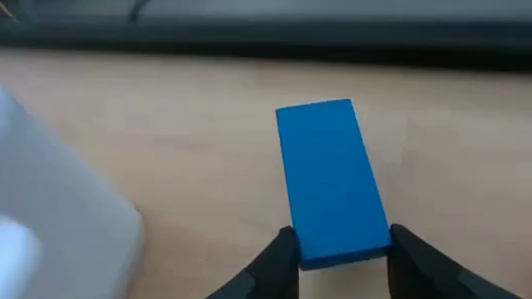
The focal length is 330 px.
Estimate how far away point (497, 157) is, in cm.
14.2
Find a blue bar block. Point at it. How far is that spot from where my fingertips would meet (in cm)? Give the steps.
Where the fingertips would meet: pixel (338, 241), depth ≈ 10.9 cm
Blue bar block: pixel (337, 207), depth ≈ 10.8 cm
Ahead = object depth - fingertip depth = 10.8 - 10.9 = -0.1 cm
Right of the fingertips ≈ 0.0 cm
Down from the fingertips ≈ -1.1 cm
Total distance = sqrt(ahead^2 + right^2 + down^2) = sqrt((-0.1)^2 + 0.0^2 + (-1.1)^2) = 1.1 cm
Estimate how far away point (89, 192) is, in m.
0.122
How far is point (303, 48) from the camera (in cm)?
17.8
